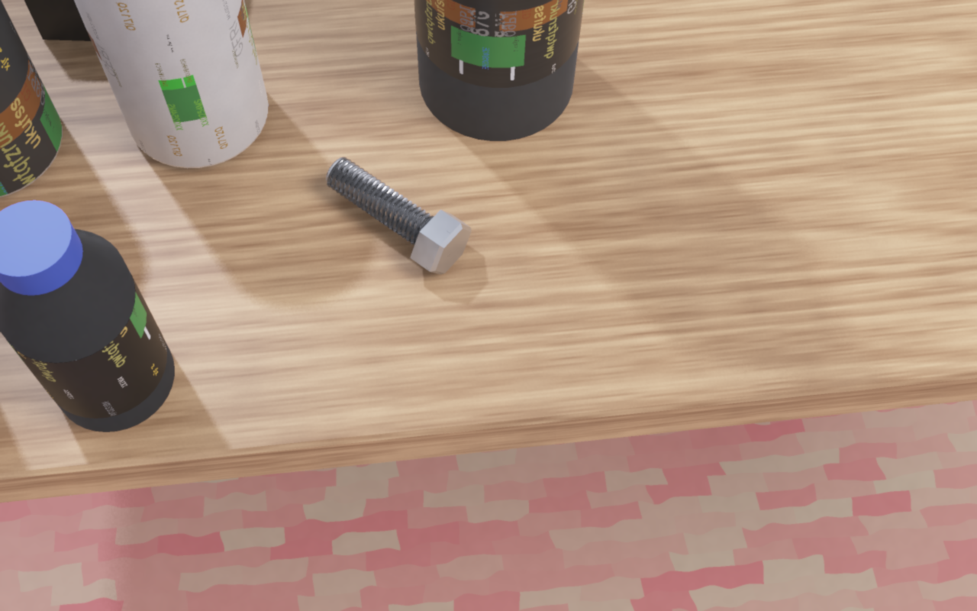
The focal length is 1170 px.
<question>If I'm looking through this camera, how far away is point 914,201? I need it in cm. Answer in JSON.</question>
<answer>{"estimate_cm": 54.2}</answer>
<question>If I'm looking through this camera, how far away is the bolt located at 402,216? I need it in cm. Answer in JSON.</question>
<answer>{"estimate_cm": 51.1}</answer>
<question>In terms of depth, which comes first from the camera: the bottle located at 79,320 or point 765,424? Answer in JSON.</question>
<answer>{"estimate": "bottle located at 79,320"}</answer>
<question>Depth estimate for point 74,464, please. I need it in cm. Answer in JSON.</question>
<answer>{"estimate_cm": 47.5}</answer>
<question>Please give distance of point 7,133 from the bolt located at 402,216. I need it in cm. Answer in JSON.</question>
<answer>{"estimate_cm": 17.4}</answer>
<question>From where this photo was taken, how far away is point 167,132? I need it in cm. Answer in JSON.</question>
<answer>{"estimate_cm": 51.6}</answer>
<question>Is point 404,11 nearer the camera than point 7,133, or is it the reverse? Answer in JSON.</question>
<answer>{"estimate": "point 7,133"}</answer>
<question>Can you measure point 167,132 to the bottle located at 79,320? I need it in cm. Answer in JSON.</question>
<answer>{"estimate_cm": 13.3}</answer>
